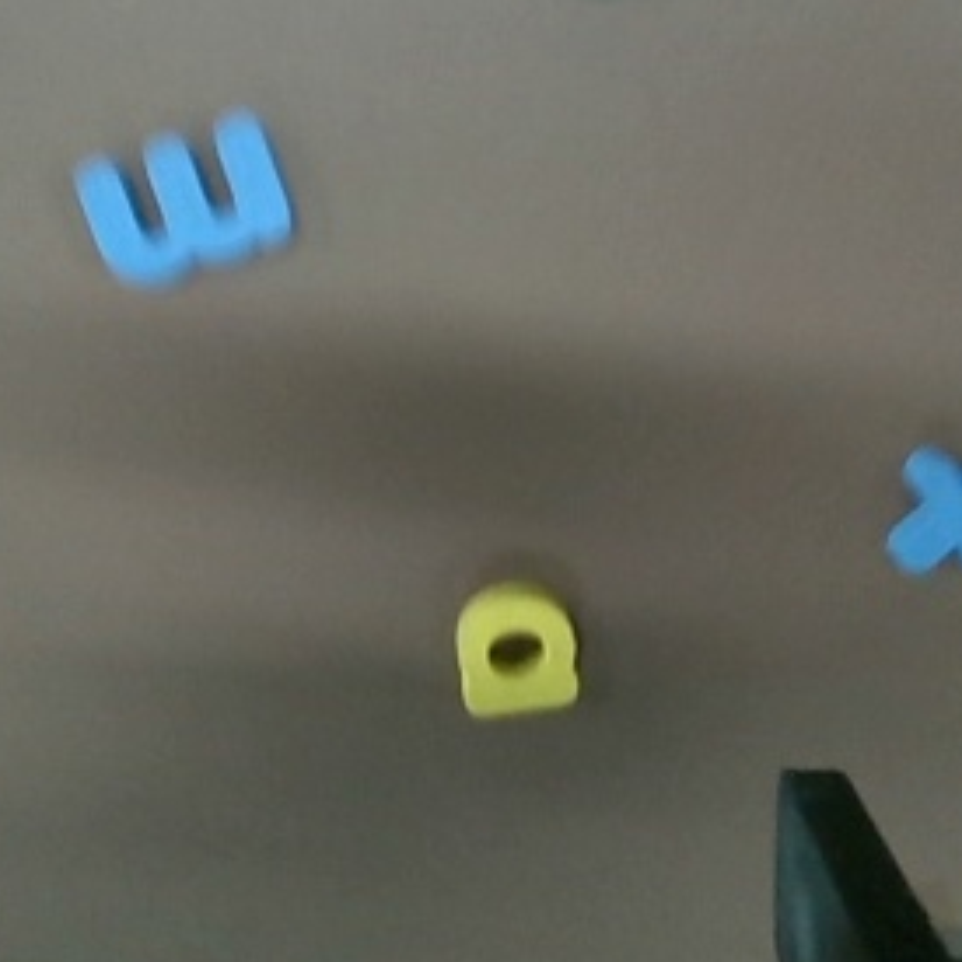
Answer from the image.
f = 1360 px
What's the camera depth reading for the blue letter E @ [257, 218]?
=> 25.4 cm
